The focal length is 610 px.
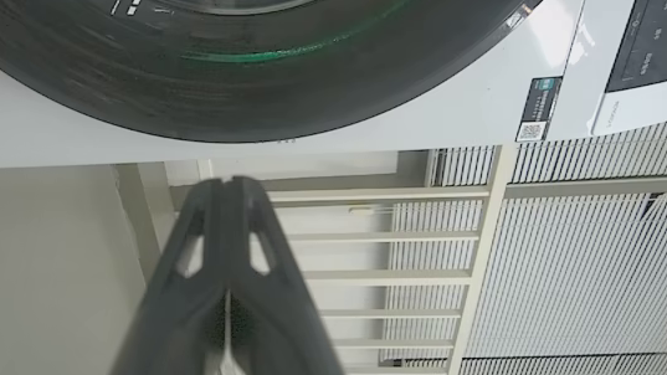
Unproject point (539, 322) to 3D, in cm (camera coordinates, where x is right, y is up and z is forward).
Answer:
(77.2, -50.9, 248.6)

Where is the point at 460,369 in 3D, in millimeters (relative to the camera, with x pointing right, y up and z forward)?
(510, -745, 2650)

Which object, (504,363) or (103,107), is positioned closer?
(103,107)

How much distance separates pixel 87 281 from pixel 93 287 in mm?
41

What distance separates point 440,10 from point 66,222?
3.689 ft

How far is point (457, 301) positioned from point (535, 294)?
0.326 m

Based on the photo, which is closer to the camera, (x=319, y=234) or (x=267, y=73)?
(x=267, y=73)

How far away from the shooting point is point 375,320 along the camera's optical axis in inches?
92.37

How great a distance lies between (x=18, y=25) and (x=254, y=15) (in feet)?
0.565

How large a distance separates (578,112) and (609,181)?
157.8cm

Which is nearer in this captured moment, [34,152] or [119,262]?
[34,152]

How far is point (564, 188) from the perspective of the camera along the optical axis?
2.015 metres

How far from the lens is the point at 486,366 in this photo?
2.666 metres

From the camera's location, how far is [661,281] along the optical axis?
2357 mm

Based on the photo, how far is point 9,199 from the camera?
40.22 inches

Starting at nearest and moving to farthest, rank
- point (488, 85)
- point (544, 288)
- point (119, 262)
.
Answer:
1. point (488, 85)
2. point (119, 262)
3. point (544, 288)

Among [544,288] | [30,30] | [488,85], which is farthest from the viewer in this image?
[544,288]

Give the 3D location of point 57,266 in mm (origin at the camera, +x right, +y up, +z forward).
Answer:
(-588, -176, 1238)

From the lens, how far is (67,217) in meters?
1.307

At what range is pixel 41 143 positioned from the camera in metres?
0.525

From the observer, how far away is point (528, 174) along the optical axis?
1.975 m

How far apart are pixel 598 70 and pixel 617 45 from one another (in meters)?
0.025

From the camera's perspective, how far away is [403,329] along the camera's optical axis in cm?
238.4
